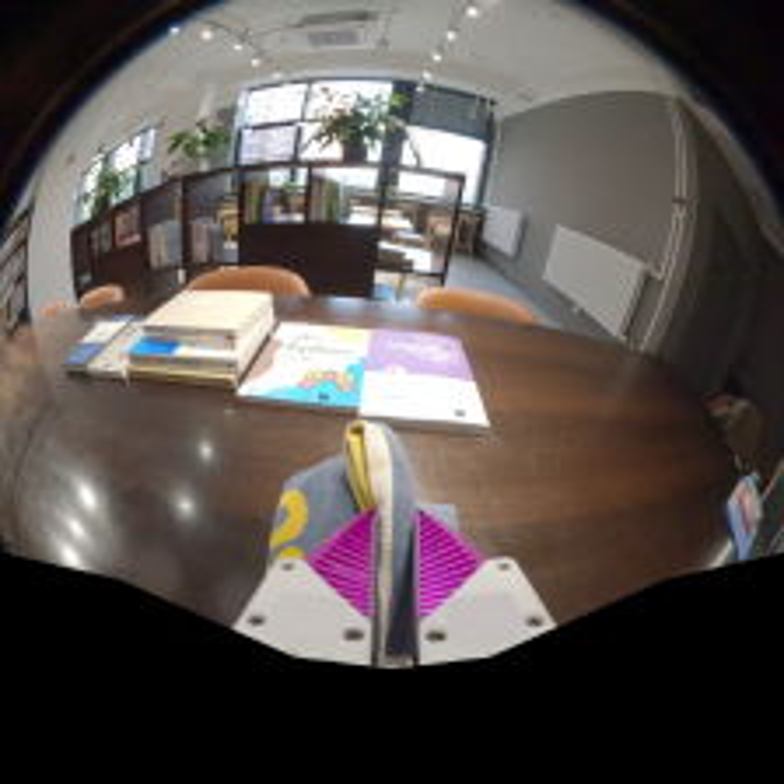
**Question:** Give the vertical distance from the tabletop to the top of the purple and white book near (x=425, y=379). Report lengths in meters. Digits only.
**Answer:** 0.018

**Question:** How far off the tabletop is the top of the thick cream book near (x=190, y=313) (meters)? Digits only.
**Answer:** 0.090

